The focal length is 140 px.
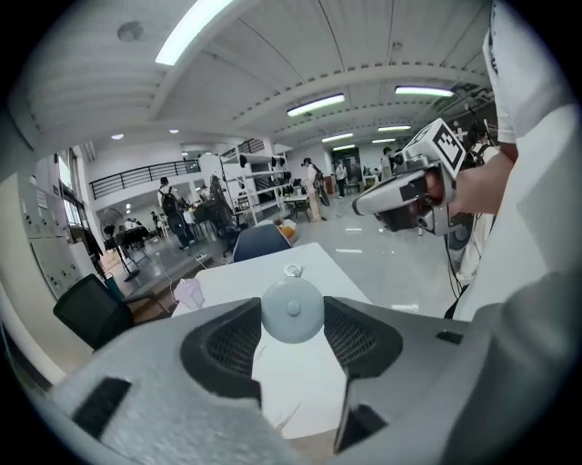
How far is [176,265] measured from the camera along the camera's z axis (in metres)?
1.984

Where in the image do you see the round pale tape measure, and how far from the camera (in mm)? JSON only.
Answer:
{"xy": [292, 311], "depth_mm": 89}

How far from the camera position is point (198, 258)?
6.983ft

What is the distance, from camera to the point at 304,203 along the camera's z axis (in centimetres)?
380.1

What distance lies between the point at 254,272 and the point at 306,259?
25.1cm

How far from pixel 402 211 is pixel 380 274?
1555mm

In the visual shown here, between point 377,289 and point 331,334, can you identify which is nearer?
point 331,334

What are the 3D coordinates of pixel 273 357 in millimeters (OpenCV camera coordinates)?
(-41, 298, 254)

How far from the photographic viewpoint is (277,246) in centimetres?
98.3

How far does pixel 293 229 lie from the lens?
256.1 centimetres

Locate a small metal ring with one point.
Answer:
(292, 270)

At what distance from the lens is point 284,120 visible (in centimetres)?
327.7

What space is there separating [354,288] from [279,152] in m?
5.343

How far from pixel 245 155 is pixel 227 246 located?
1891mm

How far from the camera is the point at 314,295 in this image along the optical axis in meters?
0.097

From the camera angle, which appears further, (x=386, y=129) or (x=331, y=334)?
(x=386, y=129)

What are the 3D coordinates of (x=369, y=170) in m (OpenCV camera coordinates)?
(3.126, -2.407, 4.738)

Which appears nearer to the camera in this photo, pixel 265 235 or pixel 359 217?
pixel 265 235

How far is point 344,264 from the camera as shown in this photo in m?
1.696
